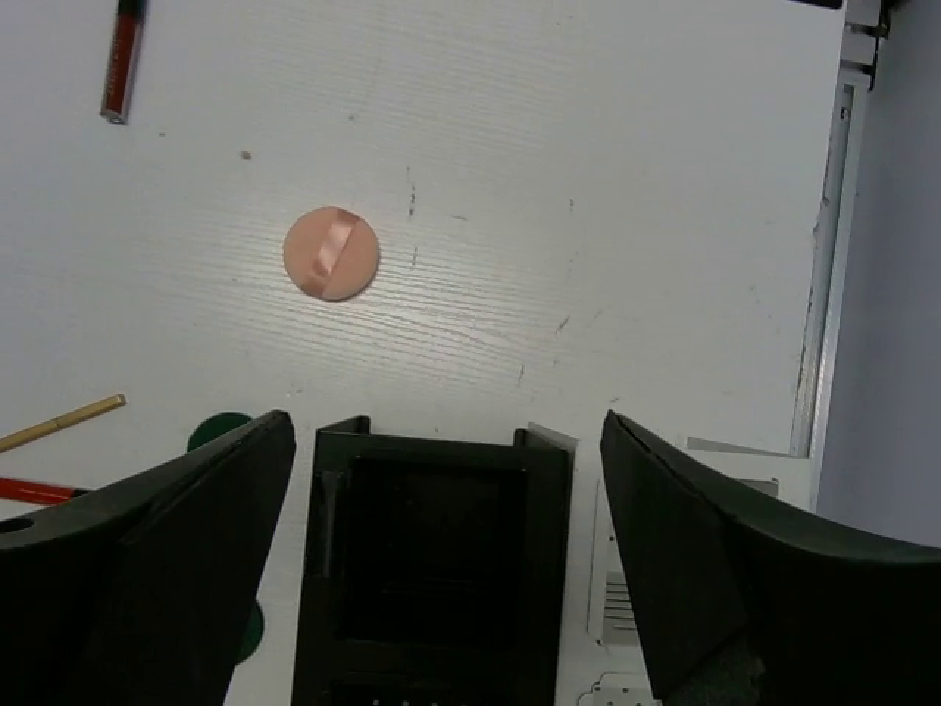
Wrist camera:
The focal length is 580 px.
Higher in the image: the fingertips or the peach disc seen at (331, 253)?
In the image, the peach disc seen at (331, 253) appears higher than the fingertips.
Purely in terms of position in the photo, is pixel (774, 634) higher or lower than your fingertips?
In the photo, pixel (774, 634) appears lower than the fingertips.
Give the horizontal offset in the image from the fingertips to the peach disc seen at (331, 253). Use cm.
8.3 centimeters to the left to line up with the peach disc seen at (331, 253).
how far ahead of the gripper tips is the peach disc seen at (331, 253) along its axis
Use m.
Close to 0.198 meters.
